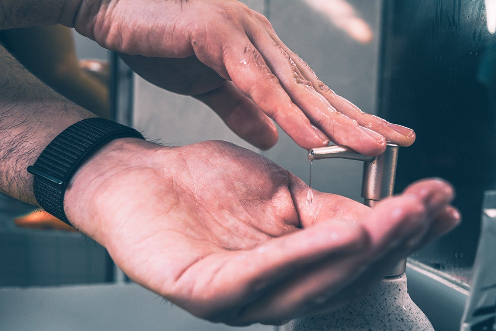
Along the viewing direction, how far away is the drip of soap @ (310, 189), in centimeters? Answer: Around 24.9 centimeters
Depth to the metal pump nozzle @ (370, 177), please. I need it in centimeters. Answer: Around 22.4 centimeters
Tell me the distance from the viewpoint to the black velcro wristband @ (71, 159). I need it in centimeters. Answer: Around 26.5 centimeters
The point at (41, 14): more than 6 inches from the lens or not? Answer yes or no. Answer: Yes
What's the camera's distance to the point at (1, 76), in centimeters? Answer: Around 31.7 centimeters
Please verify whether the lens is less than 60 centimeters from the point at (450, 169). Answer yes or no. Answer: Yes
